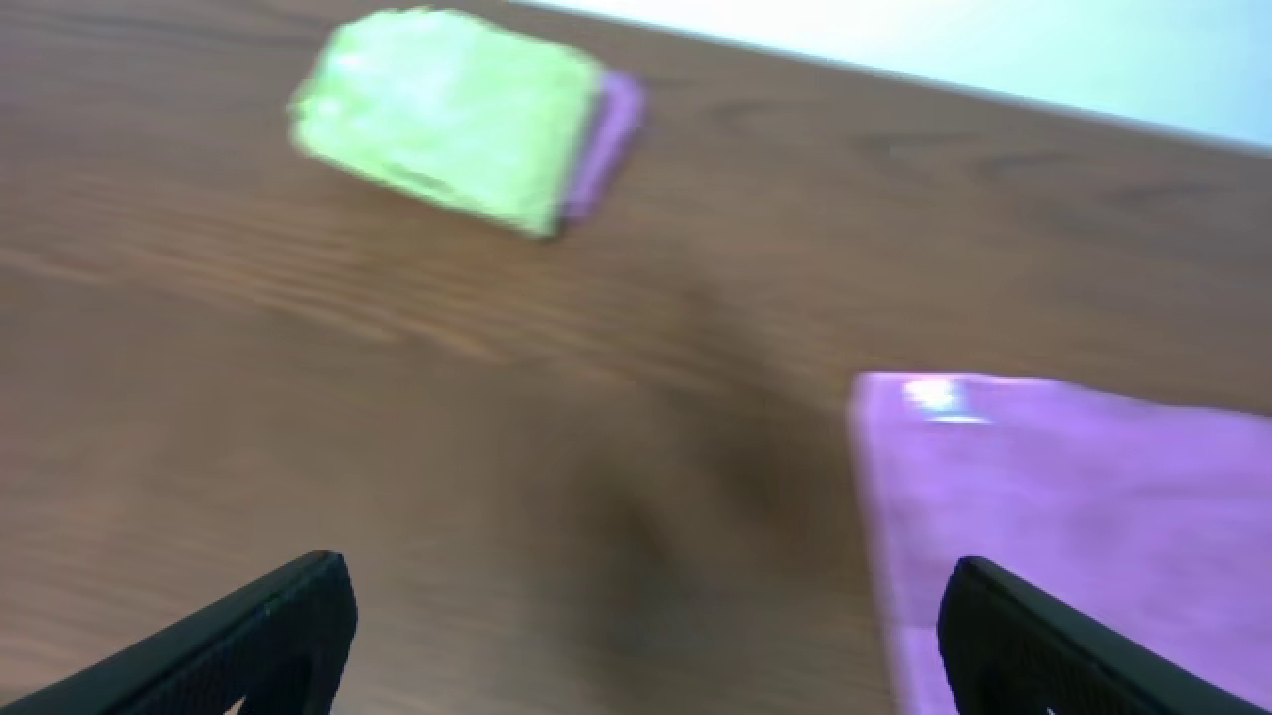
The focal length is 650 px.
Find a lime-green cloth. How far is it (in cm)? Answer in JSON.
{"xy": [444, 100], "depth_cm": 36.6}
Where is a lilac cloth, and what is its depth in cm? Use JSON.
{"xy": [621, 108], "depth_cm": 43.9}
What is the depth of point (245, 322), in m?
0.342
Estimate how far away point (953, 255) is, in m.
0.428
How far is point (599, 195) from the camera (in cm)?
42.0
